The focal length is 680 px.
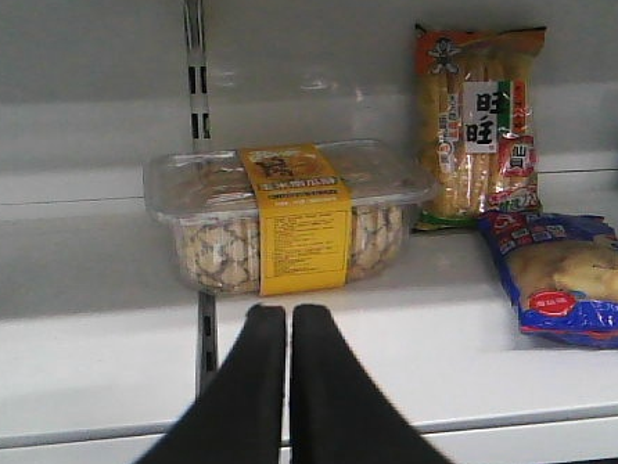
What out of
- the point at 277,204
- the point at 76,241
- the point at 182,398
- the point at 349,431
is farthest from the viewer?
the point at 76,241

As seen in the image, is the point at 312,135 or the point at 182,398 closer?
the point at 182,398

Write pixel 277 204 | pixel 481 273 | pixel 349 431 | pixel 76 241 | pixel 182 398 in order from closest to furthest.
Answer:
1. pixel 349 431
2. pixel 182 398
3. pixel 277 204
4. pixel 481 273
5. pixel 76 241

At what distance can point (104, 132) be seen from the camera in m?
0.702

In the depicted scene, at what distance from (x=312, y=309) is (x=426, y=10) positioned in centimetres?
63.6

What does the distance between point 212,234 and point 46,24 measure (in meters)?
0.290

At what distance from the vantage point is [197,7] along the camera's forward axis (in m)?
0.658

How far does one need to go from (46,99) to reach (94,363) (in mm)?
315

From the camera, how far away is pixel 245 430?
0.079m

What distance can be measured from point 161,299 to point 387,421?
0.509 meters

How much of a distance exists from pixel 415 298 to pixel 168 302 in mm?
203

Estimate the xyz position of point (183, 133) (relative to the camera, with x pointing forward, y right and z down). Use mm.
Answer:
(714, -133, -104)

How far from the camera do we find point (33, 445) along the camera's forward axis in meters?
0.432

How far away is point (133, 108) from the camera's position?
695mm

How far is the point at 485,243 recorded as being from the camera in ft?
2.179

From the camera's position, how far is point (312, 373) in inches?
3.65

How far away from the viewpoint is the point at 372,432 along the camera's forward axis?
0.079 m

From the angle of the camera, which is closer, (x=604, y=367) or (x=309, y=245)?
(x=604, y=367)

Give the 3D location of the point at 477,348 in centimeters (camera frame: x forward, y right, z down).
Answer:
(50.9, 12.2, 8.4)

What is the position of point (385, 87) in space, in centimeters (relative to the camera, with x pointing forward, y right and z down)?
(72.3, 8.2, -15.4)

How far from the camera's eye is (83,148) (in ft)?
2.320

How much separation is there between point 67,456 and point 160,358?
0.093 metres

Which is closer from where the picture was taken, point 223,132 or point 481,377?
point 481,377
